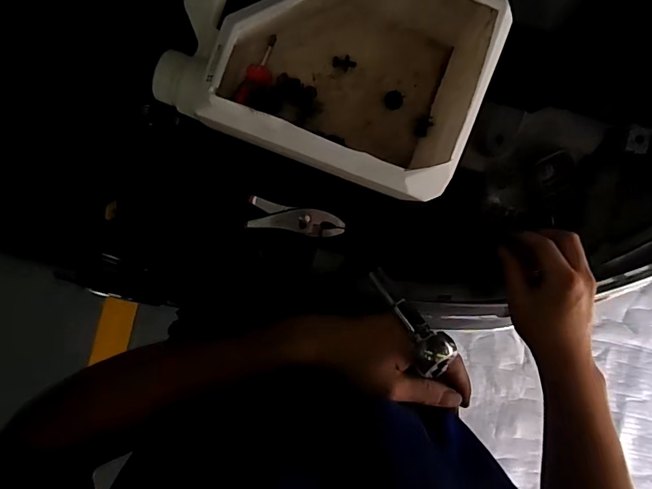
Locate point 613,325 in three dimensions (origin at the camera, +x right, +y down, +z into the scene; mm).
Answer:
(918, 256, 1503)

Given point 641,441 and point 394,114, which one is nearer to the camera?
point 394,114

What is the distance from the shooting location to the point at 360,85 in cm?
46.0

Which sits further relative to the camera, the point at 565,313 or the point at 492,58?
the point at 565,313

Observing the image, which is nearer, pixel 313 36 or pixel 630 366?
pixel 313 36

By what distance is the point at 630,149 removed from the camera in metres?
0.49

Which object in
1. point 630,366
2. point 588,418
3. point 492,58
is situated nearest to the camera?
point 492,58

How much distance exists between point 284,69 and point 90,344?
3.657 ft

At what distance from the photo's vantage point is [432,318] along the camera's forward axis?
0.51 meters

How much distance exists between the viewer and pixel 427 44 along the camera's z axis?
46.2 centimetres

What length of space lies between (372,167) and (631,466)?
175.4 cm

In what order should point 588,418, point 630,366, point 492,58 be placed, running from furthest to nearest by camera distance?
1. point 630,366
2. point 588,418
3. point 492,58

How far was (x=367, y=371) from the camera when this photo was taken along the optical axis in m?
0.33

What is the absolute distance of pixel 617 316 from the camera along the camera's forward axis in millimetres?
1496

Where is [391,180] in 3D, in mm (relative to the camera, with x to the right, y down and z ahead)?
(55, -56, 377)

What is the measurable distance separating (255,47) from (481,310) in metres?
0.37

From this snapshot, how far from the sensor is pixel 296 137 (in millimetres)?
361

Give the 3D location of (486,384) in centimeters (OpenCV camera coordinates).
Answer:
(51.4, 44.8, 148.9)

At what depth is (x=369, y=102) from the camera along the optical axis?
1.517 ft

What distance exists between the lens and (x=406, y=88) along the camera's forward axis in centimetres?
46.5

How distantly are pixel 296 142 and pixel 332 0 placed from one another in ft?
0.60

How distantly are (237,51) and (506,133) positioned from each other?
0.30 m

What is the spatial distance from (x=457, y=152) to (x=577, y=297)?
17.9 cm
